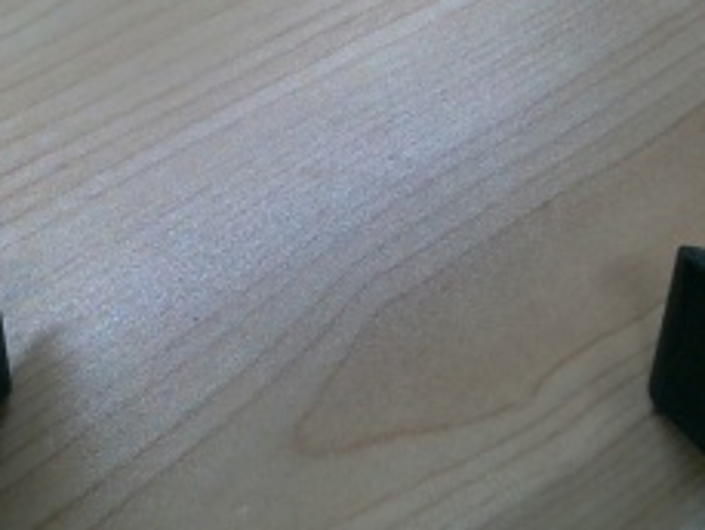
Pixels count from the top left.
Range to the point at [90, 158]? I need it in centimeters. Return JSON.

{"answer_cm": 10.9}

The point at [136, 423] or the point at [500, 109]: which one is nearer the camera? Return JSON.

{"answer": "point at [136, 423]"}

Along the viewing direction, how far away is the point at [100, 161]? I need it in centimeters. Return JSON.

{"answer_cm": 10.9}

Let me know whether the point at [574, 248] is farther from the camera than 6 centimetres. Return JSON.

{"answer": true}

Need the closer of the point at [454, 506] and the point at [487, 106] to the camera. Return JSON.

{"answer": "point at [454, 506]"}

